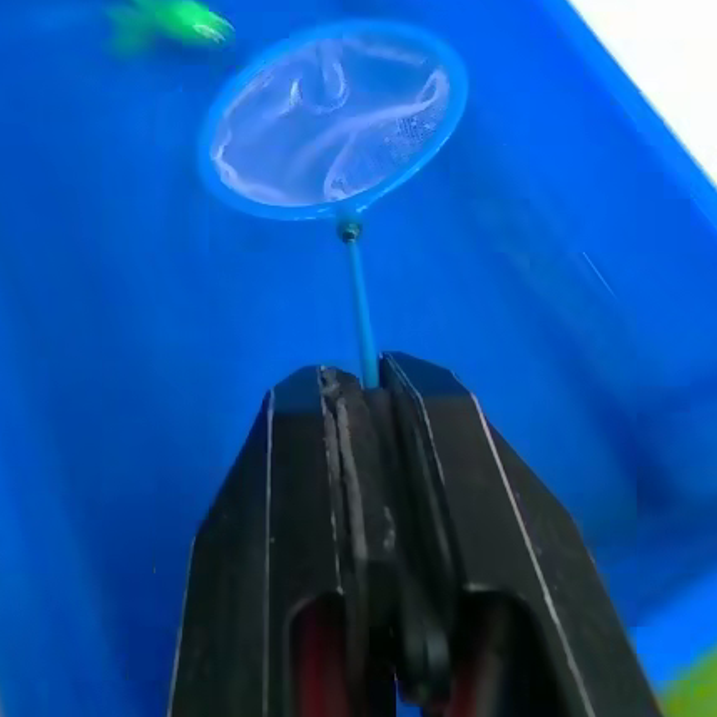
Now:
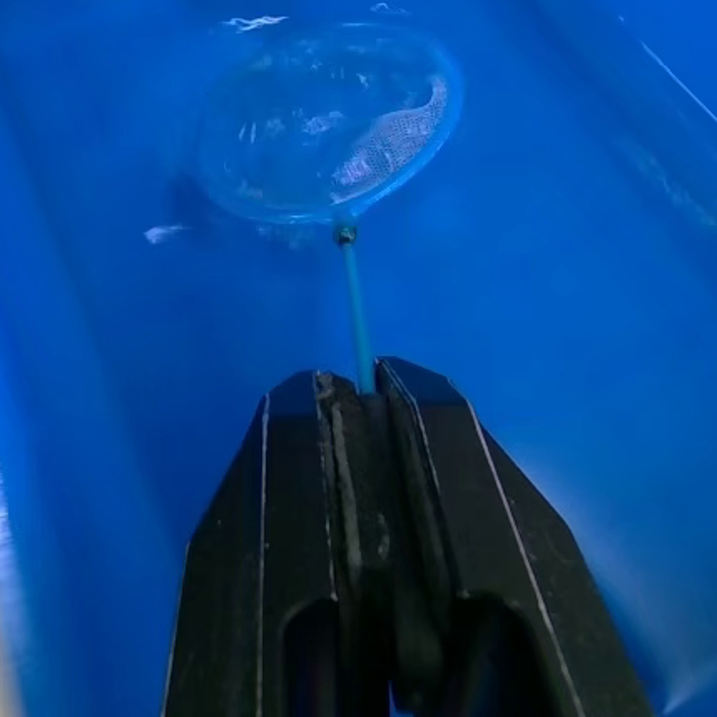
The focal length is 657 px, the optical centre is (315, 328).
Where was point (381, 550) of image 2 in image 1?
on the gripper
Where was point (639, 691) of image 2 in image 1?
on the gripper
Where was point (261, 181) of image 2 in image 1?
[169, 182]
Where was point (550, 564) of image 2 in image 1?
on the gripper
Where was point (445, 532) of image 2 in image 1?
on the gripper
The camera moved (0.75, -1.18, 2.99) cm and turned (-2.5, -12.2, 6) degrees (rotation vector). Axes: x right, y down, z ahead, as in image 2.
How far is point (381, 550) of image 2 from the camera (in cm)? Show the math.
Same point in image 1: it moves with the camera, so can't triangulate
Estimated depth ≈ 6.1 cm
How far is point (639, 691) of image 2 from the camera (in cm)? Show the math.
Same point in image 1: it moves with the camera, so can't triangulate
Estimated depth ≈ 5.2 cm
